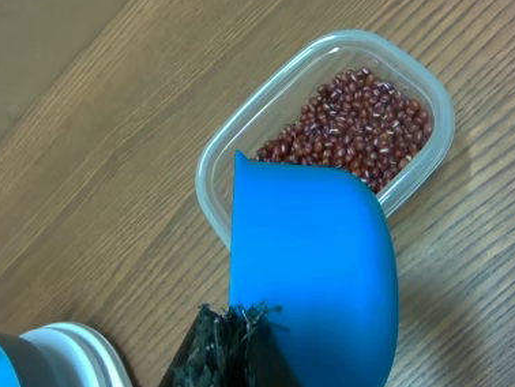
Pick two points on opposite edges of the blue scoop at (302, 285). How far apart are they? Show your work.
Physical span: about 4.3 cm
Opposite edges: (230, 283), (396, 288)
Span in the image = sqrt((396 - 230)^2 + (288 - 283)^2) = 166 px
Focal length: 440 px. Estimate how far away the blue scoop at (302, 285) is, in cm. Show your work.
Depth = focal length * physical span / span in the image = 440 * 4.3 / 166 = 11.4 cm
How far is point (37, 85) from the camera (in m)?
0.521
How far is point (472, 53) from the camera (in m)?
0.314
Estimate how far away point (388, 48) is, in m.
0.264
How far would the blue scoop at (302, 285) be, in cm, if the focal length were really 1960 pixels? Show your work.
Depth = focal length * physical span / span in the image = 1960 * 4.3 / 166 = 50.8 cm
